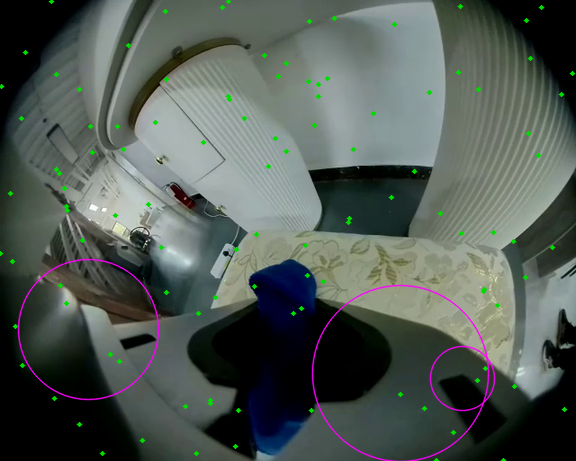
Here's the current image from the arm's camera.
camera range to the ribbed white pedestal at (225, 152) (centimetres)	27
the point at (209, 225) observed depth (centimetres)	114
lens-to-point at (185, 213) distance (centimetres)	162
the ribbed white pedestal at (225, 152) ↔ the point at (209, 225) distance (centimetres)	107
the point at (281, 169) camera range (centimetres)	38
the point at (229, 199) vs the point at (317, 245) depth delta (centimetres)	25
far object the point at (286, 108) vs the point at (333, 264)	point at (286, 108)
